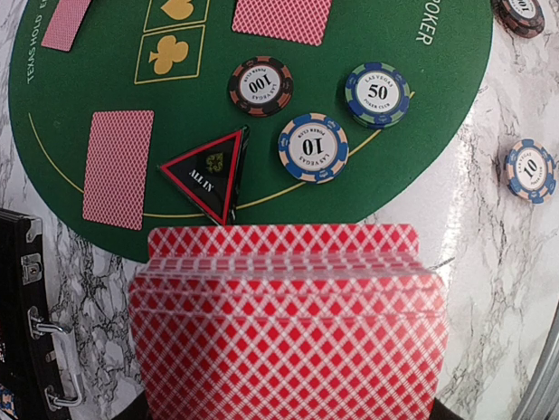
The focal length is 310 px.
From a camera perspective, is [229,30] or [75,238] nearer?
[229,30]

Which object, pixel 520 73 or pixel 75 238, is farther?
pixel 75 238

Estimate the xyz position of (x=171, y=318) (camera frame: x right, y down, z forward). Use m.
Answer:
(-0.021, 0.021, 0.053)

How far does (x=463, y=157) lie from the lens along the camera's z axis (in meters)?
0.171

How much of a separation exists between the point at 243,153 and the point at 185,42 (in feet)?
0.325

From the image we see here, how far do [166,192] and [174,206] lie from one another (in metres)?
0.012

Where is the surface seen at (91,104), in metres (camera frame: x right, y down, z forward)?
(-0.156, -0.088, 0.211)

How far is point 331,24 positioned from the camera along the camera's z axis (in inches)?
6.98

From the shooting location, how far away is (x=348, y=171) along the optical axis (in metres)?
0.183

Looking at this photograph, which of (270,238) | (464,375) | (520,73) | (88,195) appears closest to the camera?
(270,238)

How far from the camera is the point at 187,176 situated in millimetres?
189

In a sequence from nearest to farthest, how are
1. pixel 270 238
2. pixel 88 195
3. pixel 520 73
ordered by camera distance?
1. pixel 270 238
2. pixel 520 73
3. pixel 88 195

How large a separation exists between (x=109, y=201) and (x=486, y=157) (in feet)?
0.895

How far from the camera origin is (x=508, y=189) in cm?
16.6

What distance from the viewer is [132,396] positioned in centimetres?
22.7

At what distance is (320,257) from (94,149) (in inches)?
8.87

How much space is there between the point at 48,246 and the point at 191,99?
0.196m

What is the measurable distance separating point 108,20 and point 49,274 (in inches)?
9.53

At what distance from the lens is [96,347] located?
0.229 meters

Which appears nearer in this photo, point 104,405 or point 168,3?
point 168,3

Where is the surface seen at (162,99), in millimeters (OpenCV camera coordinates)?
(-84, -80, 200)

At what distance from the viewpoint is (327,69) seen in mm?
180

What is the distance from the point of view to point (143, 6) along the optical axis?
19.9 cm
